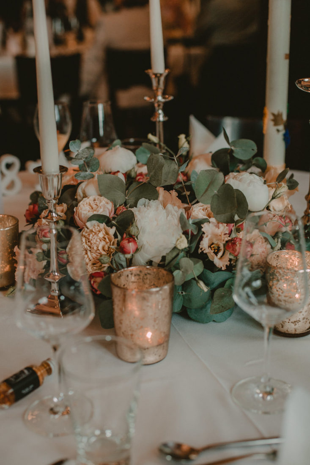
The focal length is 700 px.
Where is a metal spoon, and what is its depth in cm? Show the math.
Pixel: (195, 452)
Endpoints: (161, 452), (282, 440)
Span in pixels = √((282 − 161)² + (452 − 440)²) = 122 px
True span ≈ 12.4 cm
Distance = focal length × true span / span in pixels = 700 × 12.4 / 122 = 71.1 cm
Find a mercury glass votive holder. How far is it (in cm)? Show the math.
Pixel: (143, 310)
Endpoints: (138, 266), (149, 364)
Span in pixels = √((149 − 138)² + (364 − 266)²) = 99 px
True span ≈ 11.6 cm
Distance = focal length × true span / span in pixels = 700 × 11.6 / 99 = 82.0 cm
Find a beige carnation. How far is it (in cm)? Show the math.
Pixel: (97, 244)
Endpoints: (95, 270), (99, 222)
Span in pixels = √((99 − 95)² + (270 − 222)²) = 48 px
True span ≈ 6.1 cm
Distance = focal length × true span / span in pixels = 700 × 6.1 / 48 = 89.0 cm
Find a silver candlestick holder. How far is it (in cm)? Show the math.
Pixel: (51, 217)
Endpoints: (51, 174), (53, 314)
Span in pixels = √((53 − 51)² + (314 − 174)²) = 140 px
True span ≈ 17.3 cm
Distance = focal length × true span / span in pixels = 700 × 17.3 / 140 = 86.5 cm
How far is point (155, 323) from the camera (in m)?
0.817
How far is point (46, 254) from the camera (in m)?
0.807
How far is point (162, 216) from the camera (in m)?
0.863
